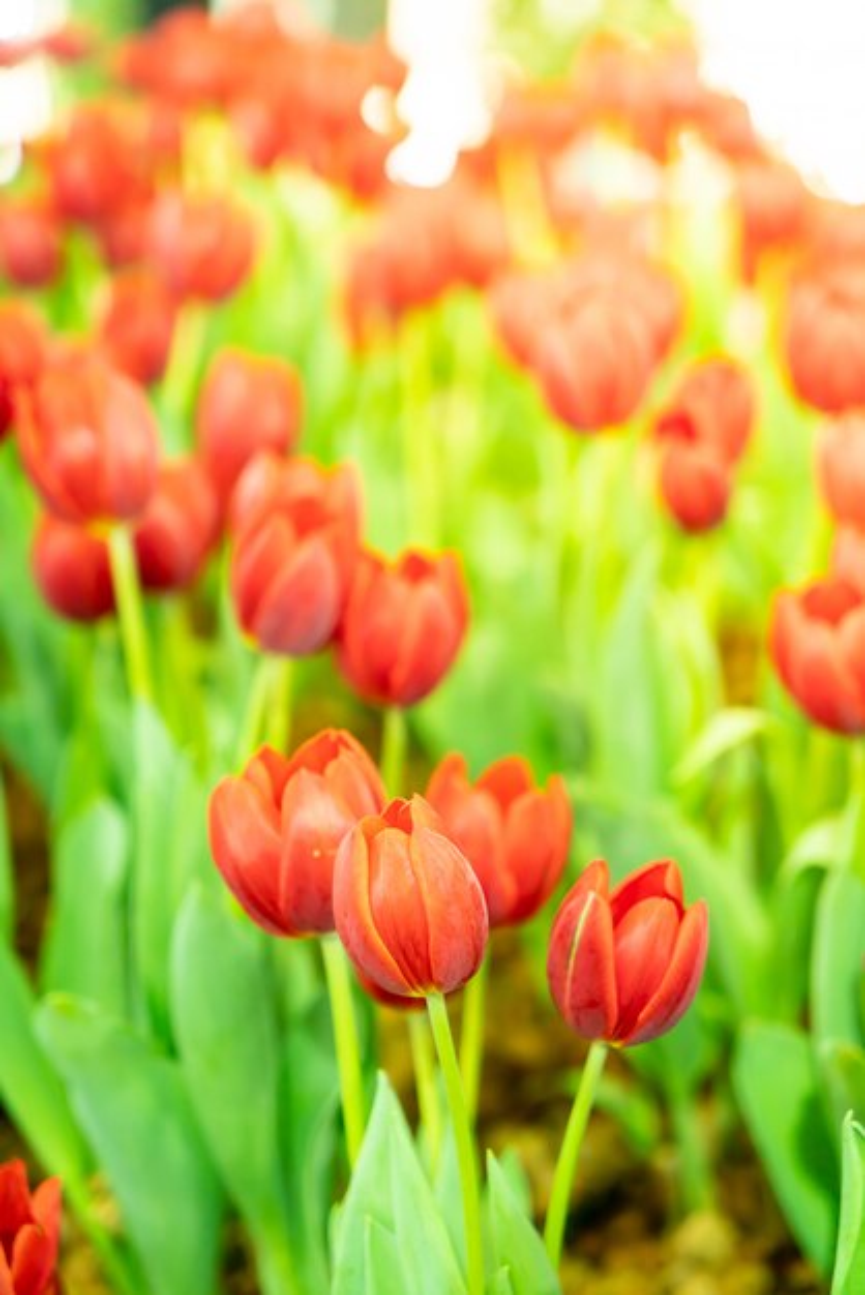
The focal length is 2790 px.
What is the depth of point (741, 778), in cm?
125.3
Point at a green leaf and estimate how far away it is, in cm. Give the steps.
Pixel: (789, 1130)
Edge pixels: (762, 1022), (826, 1271)
Apparent size = √((826 - 762)² + (1271 - 1022)²) = 257 px
Physical size ≈ 9.4 cm
Distance from the camera = focal length · physical size / apparent size = 2790 · 9.4 / 257 = 102.0 cm
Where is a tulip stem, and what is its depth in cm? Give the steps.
Pixel: (346, 1045)
Edge pixels: (334, 936), (352, 1167)
Apparent size = √((352 - 334)² + (1167 - 936)²) = 232 px
Physical size ≈ 7.5 cm
Distance from the camera = focal length · physical size / apparent size = 2790 · 7.5 / 232 = 90.2 cm
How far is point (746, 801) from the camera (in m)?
1.26
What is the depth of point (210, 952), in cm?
96.6
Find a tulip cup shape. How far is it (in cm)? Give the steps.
Pixel: (408, 902)
Edge pixels: (385, 807), (433, 994)
Apparent size = √((433 - 385)² + (994 - 807)²) = 193 px
Physical size ≈ 5.5 cm
Distance from the camera = focal length · physical size / apparent size = 2790 · 5.5 / 193 = 79.5 cm
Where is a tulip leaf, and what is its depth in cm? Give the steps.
Pixel: (141, 1142)
Edge pixels: (75, 1000), (210, 1293)
Apparent size = √((210 - 75)² + (1293 - 1000)²) = 323 px
Physical size ≈ 11.7 cm
Distance from the camera = focal length · physical size / apparent size = 2790 · 11.7 / 323 = 101.1 cm
